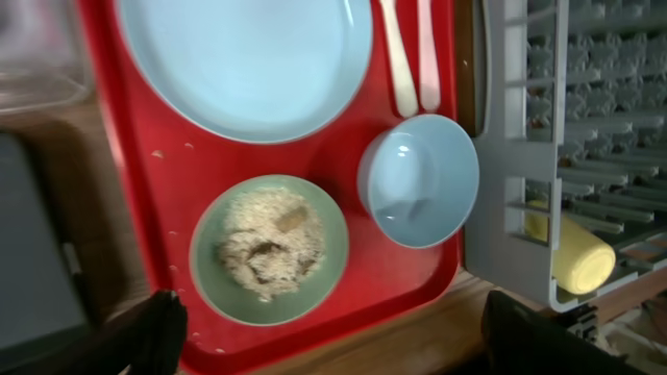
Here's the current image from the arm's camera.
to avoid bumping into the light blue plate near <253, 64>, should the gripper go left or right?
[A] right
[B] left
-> [A]
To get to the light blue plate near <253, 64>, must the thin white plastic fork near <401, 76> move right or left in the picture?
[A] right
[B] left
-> [B]
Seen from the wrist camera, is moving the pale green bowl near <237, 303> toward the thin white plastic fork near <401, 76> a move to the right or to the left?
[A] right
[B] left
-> [A]
